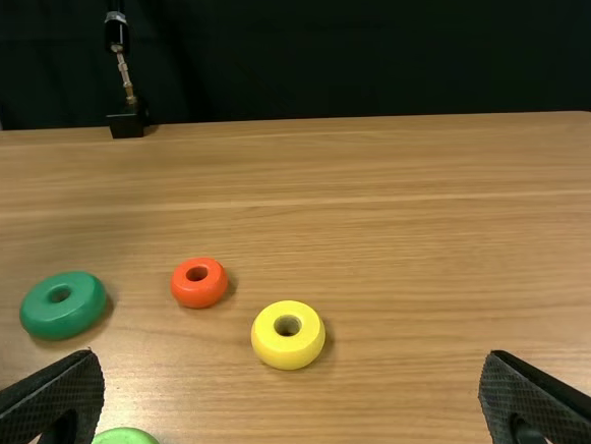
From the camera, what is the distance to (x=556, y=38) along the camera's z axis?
1.958 ft

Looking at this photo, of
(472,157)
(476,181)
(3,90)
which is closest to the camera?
(476,181)

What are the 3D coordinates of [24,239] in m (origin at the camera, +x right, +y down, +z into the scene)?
(-0.263, 0.017, 0.376)

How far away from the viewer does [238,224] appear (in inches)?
15.23

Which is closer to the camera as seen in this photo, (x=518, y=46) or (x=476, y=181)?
(x=476, y=181)

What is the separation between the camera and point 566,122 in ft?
1.854

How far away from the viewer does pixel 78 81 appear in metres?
0.625

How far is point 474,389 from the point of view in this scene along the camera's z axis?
24.0 cm

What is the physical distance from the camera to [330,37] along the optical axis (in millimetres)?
598

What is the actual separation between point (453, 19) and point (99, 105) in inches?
22.39

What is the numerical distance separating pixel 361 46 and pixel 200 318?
1.611 ft

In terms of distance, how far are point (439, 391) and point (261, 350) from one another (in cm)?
11.3

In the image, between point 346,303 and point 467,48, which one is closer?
point 346,303

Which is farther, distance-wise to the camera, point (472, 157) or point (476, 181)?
point (472, 157)

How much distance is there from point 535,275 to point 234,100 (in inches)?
19.89

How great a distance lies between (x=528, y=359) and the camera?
0.257 m

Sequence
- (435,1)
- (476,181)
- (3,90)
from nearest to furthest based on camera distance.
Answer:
1. (476,181)
2. (435,1)
3. (3,90)

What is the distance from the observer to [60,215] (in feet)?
1.343

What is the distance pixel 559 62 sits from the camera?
0.616 meters

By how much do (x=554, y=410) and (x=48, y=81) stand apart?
2.474 ft

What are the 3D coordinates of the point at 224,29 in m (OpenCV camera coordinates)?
(-0.107, -0.289, 0.592)

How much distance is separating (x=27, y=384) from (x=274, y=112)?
2.054ft

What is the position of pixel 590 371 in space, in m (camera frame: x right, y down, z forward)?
(0.187, 0.095, 0.249)
